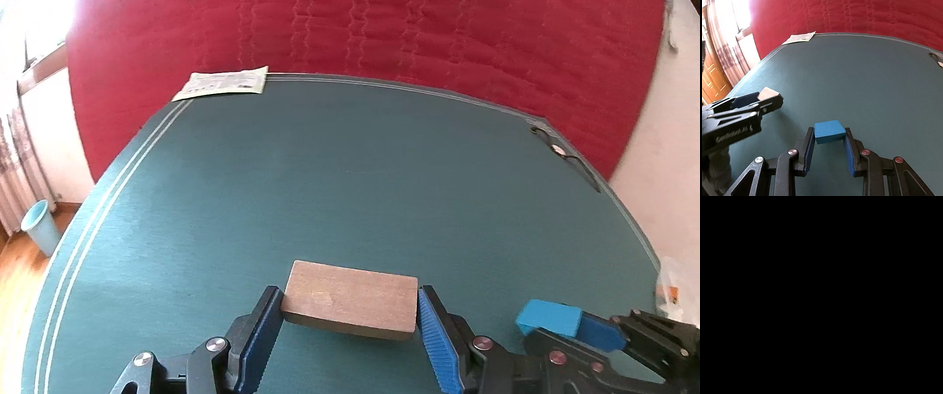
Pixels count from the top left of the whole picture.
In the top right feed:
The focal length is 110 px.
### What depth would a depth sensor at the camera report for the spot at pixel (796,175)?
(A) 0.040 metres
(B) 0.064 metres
(B) 0.064 metres

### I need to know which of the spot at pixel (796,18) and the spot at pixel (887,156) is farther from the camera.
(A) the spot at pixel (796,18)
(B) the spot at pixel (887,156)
(A) the spot at pixel (796,18)

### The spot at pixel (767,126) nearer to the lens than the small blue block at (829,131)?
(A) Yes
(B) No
(B) No

